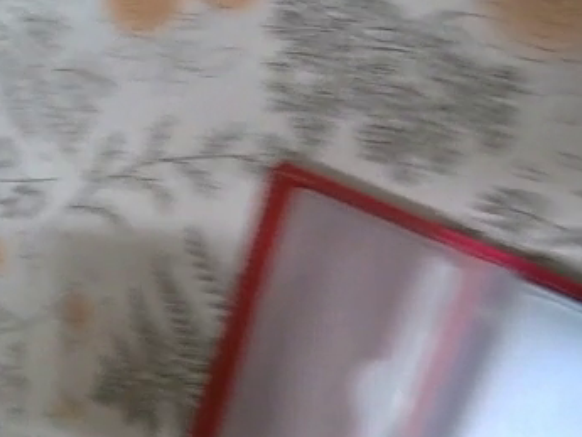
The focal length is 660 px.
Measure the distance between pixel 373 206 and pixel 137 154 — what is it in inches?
3.91

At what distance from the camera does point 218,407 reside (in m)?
0.229

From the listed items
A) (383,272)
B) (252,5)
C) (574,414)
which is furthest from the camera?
(252,5)

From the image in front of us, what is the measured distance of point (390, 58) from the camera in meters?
0.192

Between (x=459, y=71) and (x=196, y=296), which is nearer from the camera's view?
(x=459, y=71)

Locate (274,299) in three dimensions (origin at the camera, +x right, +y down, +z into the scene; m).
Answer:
(-0.005, 0.027, 0.215)

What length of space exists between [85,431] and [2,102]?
145mm

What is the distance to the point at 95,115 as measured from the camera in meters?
0.262

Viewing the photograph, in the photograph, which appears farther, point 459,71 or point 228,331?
point 228,331

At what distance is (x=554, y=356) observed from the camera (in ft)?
0.543

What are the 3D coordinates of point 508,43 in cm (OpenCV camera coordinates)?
(5.7, -4.5, 17.3)

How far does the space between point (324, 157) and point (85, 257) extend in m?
0.117

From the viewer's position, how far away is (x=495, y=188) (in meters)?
0.175

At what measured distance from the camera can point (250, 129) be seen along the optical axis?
220 mm

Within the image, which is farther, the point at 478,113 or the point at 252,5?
the point at 252,5

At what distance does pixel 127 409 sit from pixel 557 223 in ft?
0.576

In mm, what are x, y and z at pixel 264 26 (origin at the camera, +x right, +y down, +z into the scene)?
(-8, -61, 217)

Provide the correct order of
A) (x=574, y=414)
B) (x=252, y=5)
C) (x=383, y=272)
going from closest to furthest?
(x=574, y=414) < (x=383, y=272) < (x=252, y=5)

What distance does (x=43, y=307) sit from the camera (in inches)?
11.14

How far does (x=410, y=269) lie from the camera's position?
0.188 metres

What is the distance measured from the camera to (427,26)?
0.610 feet

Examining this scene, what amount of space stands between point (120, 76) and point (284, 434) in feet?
0.470

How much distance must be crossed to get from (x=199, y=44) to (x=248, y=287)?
3.31 inches
